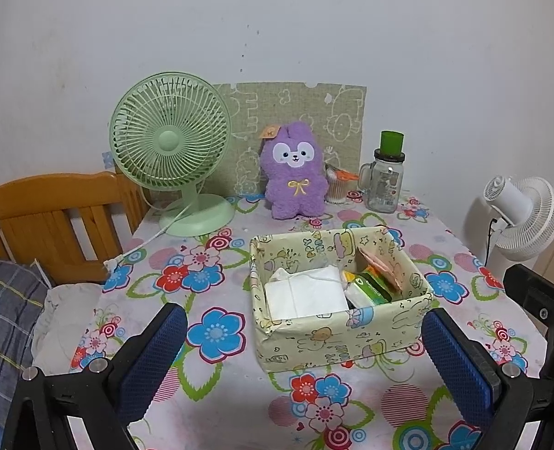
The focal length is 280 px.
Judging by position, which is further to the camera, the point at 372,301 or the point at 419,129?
the point at 419,129

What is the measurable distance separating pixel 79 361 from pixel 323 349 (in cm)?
33.5

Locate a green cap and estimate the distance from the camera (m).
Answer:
(392,144), 0.561 m

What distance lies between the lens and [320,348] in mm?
276

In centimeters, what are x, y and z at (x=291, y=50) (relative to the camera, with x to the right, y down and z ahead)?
(2.5, -40.2, 56.2)

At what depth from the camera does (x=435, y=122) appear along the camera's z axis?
0.667 metres

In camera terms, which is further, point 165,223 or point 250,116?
point 250,116

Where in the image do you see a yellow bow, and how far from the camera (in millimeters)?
[300, 185], 593 millimeters

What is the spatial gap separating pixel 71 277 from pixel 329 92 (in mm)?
977

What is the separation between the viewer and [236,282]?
44.6cm

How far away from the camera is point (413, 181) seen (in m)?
0.752

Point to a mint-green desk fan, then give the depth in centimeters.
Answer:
(173, 143), 42.6 centimeters

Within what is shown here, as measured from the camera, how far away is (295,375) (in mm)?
299

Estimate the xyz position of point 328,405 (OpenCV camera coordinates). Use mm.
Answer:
(53, 199, 261)

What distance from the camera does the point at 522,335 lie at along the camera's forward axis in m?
0.286

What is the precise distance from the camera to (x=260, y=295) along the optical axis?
29.2 centimetres

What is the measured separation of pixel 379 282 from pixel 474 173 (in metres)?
0.708

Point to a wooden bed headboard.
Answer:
[46,216]

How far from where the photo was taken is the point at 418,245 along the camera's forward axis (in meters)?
0.513

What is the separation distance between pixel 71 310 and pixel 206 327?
386mm

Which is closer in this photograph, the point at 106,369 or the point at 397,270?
the point at 106,369

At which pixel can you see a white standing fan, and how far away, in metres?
[524,216], 0.604 metres
